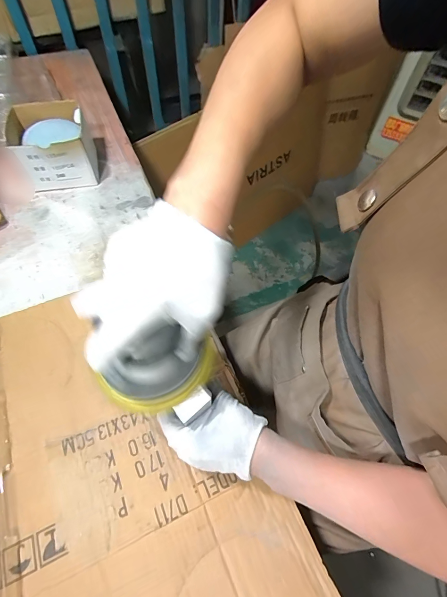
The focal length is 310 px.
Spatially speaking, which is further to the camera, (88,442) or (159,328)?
(88,442)

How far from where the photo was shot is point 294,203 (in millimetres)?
1804

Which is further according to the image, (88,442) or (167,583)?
(88,442)

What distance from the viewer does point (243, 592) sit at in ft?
1.025

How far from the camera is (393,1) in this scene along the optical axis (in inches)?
8.01

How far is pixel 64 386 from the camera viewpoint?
1.366 feet

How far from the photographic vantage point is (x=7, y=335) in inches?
18.16

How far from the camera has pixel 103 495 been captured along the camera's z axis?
0.351 meters

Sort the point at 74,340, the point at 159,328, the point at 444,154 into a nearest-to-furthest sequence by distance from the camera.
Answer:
the point at 444,154
the point at 159,328
the point at 74,340

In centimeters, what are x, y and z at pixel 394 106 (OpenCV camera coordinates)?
(70.1, -77.7, 128.8)

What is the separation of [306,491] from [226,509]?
0.414ft

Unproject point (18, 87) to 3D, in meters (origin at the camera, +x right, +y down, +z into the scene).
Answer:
(-0.510, -0.522, 0.794)

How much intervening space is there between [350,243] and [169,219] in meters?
1.532

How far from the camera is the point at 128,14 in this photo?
1137 mm

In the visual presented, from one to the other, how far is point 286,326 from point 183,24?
1.148 meters

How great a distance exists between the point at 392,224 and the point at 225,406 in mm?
228

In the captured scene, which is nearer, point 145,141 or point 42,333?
point 42,333

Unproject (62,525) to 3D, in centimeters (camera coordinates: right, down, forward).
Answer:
(-18.0, 25.6, 33.5)

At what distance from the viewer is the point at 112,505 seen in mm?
345

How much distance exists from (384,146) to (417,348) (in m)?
1.522

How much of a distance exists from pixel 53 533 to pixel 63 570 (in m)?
0.037

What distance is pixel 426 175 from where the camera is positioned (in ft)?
0.573

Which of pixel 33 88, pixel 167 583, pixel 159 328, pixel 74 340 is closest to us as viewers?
pixel 159 328
